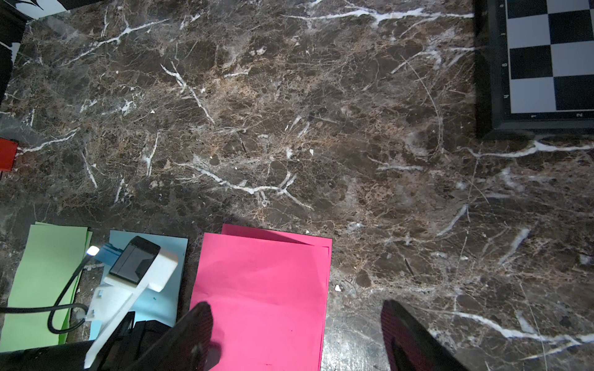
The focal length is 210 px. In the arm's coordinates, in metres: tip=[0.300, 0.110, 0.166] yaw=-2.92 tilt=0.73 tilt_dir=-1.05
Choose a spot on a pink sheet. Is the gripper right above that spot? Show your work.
Pink sheet: at (260, 280)
Where the gripper would land: (328, 269)
Gap right in the picture ~ -0.072 m
Gap up in the picture ~ -0.010 m
Picture right, in the arm's axes = (cos(yaw), sin(yaw)) = (cos(-2.92), sin(-2.92)) = (-0.976, -0.220)
Picture up, in the arm's axes = (-sin(yaw), cos(yaw)) = (0.220, -0.976)
Move = gap right * picture right + gap up * picture up = -0.072 * (-0.976, -0.220) + (-0.010) * (0.220, -0.976) = (0.068, 0.026) m
Target = tip + move = (0.300, 0.110) + (0.068, 0.026) = (0.368, 0.136) m
Distance to move = sqrt(0.068**2 + 0.026**2) = 0.073 m
Lined up (within 0.02 m)? 0.073 >= 0.02, so no
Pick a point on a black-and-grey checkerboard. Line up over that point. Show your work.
Black-and-grey checkerboard: at (535, 35)
Where the gripper would land: (328, 269)
Gap right in the picture ~ 0.211 m
Gap up in the picture ~ 0.217 m
Picture right, in the arm's axes = (cos(yaw), sin(yaw)) = (cos(-2.92), sin(-2.92)) = (-0.976, -0.220)
Picture up, in the arm's axes = (-sin(yaw), cos(yaw)) = (0.220, -0.976)
Move = gap right * picture right + gap up * picture up = 0.211 * (-0.976, -0.220) + 0.217 * (0.220, -0.976) = (-0.158, -0.258) m
Target = tip + move = (0.300, 0.110) + (-0.158, -0.258) = (0.142, -0.148) m
Distance to move = sqrt((-0.158)**2 + (-0.258)**2) = 0.303 m
Lined up before the move (within 0.02 m)? 0.303 >= 0.02, so no
